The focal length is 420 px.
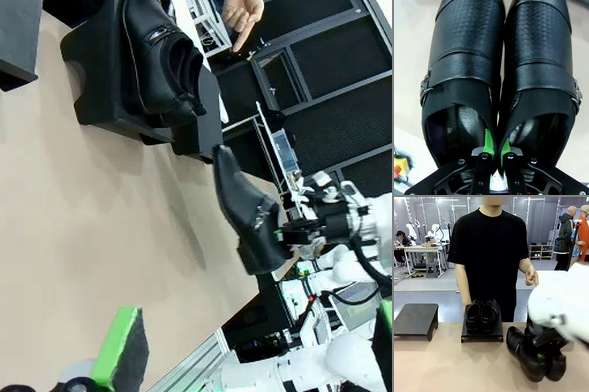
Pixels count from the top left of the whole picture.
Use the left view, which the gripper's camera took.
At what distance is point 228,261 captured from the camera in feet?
3.462

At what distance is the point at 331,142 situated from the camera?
15.774ft

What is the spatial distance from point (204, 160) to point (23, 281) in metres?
0.809

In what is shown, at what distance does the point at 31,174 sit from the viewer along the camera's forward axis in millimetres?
475

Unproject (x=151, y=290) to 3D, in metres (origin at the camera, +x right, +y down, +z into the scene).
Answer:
(-0.071, 0.146, 0.637)

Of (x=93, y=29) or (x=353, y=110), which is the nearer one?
(x=93, y=29)

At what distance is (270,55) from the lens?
510.8cm

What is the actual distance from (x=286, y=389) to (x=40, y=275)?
76.5 cm

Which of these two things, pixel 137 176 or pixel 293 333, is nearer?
pixel 137 176

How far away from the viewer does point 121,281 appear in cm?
57.3

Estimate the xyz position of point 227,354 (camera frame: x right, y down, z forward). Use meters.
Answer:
(0.081, 0.457, 1.147)

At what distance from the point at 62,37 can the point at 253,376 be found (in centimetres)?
87.8

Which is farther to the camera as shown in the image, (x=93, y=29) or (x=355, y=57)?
(x=355, y=57)

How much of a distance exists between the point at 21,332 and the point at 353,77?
507.0 centimetres

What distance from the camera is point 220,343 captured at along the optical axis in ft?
3.738

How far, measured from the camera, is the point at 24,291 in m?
0.396

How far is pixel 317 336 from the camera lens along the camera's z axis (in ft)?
7.823
